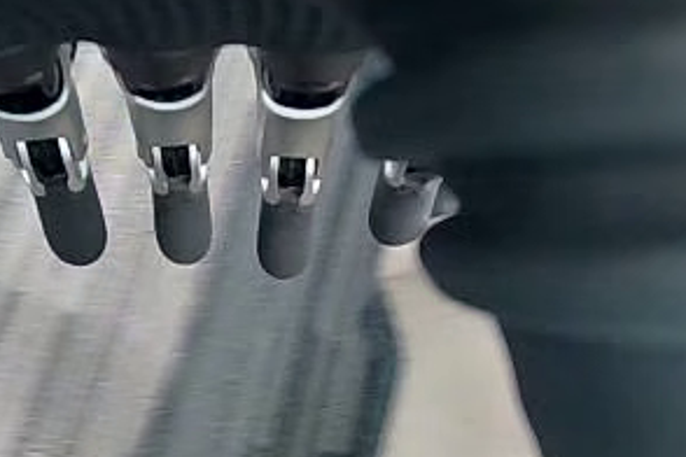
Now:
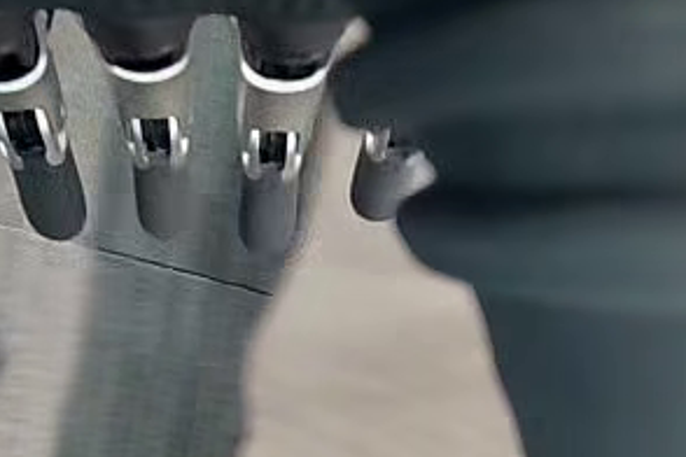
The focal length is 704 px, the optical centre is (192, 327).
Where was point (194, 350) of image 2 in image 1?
out of view
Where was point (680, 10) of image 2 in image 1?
on the gripper
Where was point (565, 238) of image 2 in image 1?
on the gripper
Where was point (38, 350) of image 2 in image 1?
out of view
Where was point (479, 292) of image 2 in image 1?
on the gripper
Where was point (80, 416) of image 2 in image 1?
out of view
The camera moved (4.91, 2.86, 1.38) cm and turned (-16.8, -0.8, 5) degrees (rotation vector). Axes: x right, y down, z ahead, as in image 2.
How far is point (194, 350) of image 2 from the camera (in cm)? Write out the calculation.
Match in image 1: out of view, so can't triangulate
Depth by eye ≈ 65.1 cm
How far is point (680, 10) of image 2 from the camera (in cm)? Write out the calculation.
Match in image 1: it moves with the camera, so can't triangulate
Depth by eye ≈ 4.3 cm
